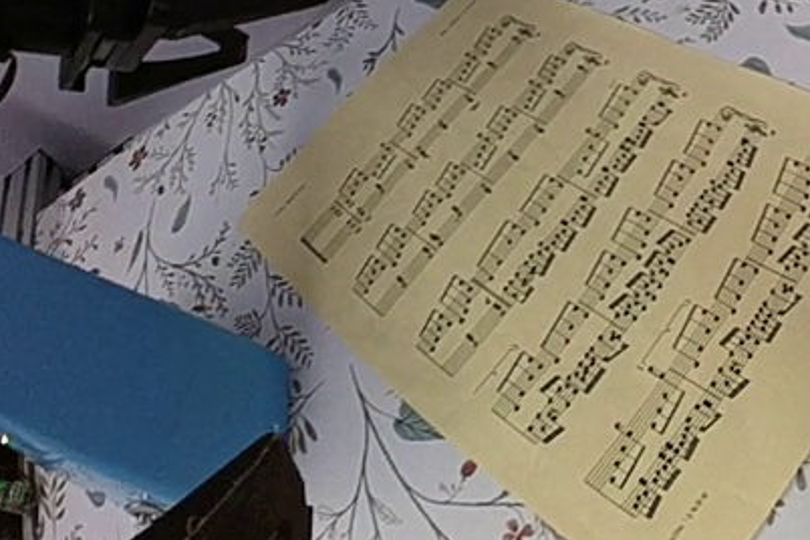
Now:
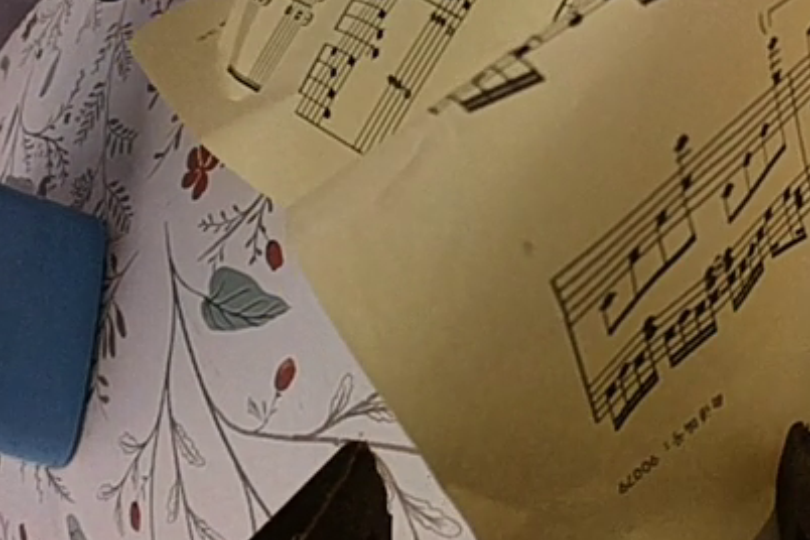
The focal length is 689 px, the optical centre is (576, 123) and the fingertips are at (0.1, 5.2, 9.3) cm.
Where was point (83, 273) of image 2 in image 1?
[274, 392]
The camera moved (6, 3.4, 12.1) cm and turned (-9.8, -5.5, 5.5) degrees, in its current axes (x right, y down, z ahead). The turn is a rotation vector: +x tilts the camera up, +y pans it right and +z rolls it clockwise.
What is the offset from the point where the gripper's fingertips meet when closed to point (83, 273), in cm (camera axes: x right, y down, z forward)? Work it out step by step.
Same point in image 1: (274, 392)
Lens distortion: too large to triangulate
Depth by eye ≈ 17.2 cm
Right of the camera ≈ -15.3 cm
Down from the camera ≈ 4.6 cm
Offset = (right, down, depth) − fingertips = (-15.3, 4.6, 17.2) − (0.1, 5.2, 9.3) = (-15.4, -0.6, 7.9) cm
Would closing now pinch that exact spot? no
